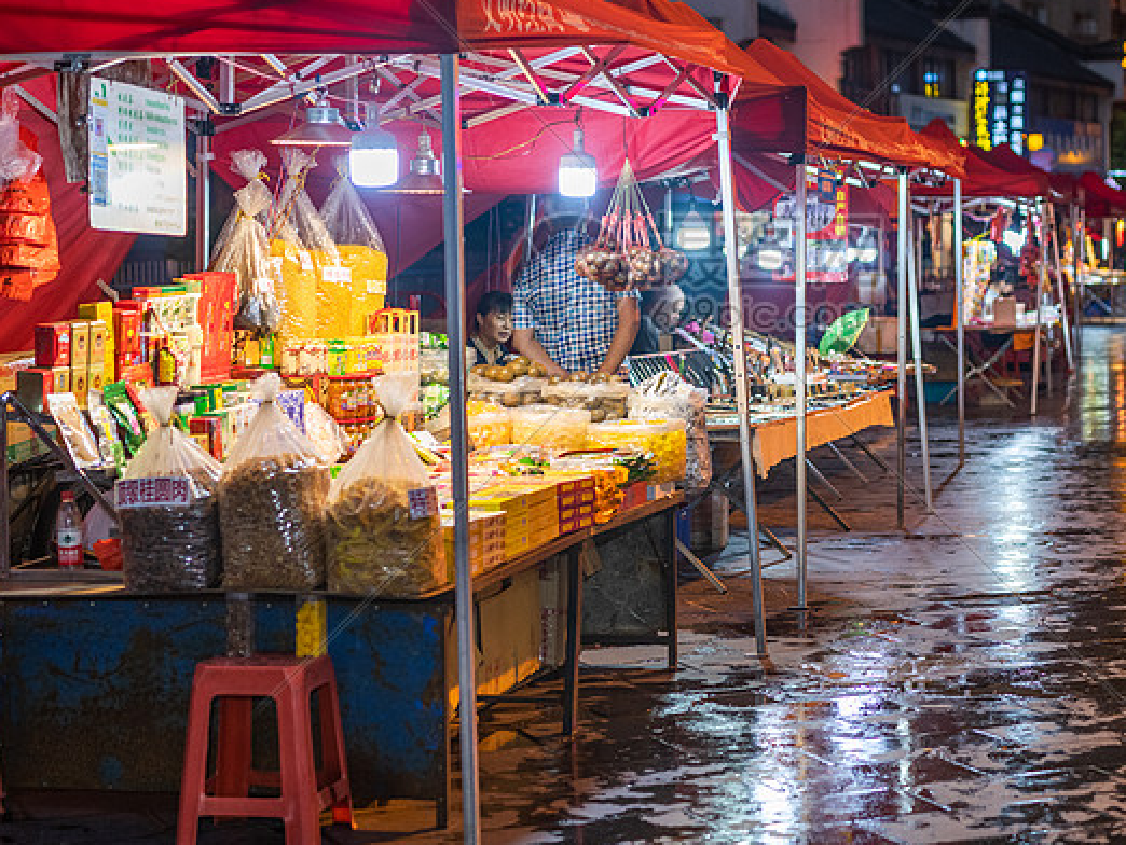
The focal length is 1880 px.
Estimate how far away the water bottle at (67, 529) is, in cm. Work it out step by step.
Opposite edges: (64, 490), (71, 568)
Real size ≈ 27.5 cm
Apparent size = √((71 − 64)² + (568 − 490)²) = 78 px
Depth = focal length × real size / apparent size = 1880 × 27.5 / 78 = 662.8 cm
